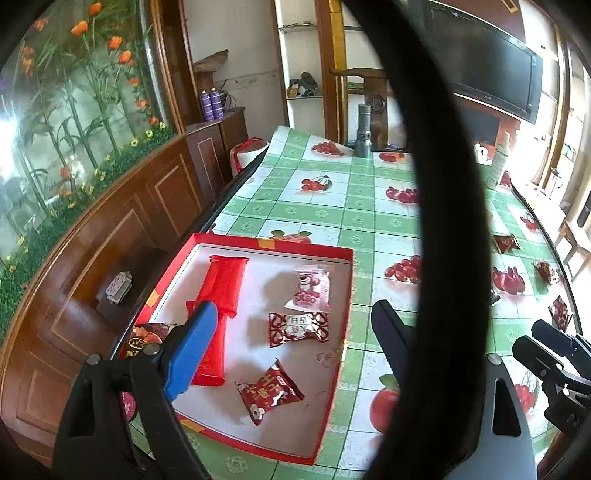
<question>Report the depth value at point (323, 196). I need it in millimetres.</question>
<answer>450 millimetres.</answer>
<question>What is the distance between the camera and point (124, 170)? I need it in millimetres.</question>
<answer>801 millimetres.</answer>
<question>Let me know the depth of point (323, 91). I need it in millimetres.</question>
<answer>1212 millimetres.</answer>
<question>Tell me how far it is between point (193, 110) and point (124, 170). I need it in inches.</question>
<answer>28.6 inches.</answer>
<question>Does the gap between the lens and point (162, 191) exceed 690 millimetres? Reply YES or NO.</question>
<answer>YES.</answer>
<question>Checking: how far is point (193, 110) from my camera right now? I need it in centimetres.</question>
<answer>124.4 centimetres.</answer>
